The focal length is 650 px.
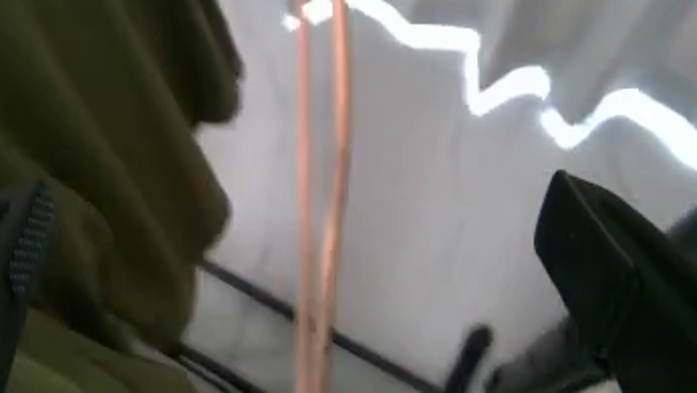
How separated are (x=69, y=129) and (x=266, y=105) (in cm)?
88.2

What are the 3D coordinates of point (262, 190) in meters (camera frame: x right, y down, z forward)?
(-0.161, -0.011, 1.196)

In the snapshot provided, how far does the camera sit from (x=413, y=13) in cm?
127.4

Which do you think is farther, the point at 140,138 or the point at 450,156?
the point at 450,156

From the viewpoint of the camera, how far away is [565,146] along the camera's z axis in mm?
1224

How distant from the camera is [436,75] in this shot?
1287 millimetres

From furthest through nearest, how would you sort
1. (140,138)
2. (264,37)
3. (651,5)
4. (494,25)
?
1. (264,37)
2. (494,25)
3. (651,5)
4. (140,138)

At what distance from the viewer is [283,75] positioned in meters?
1.29

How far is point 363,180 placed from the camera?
1.20 metres

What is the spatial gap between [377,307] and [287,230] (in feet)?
0.68

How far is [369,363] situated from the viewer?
107.0 cm

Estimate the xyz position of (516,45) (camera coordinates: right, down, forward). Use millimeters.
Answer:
(268, -247, 1130)

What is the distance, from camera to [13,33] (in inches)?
13.13

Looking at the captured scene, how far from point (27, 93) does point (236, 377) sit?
2.573ft

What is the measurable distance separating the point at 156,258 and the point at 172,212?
4.8 centimetres

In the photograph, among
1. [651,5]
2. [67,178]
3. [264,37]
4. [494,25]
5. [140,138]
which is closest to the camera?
[67,178]

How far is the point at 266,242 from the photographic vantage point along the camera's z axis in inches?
45.46

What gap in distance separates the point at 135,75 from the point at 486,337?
775 mm

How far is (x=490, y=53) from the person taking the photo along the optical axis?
116.7cm

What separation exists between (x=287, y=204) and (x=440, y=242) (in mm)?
274

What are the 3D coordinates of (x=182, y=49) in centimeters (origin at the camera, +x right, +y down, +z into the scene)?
(-13.3, -11.7, 51.1)

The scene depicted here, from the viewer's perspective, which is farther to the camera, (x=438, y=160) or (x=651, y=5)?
(x=438, y=160)
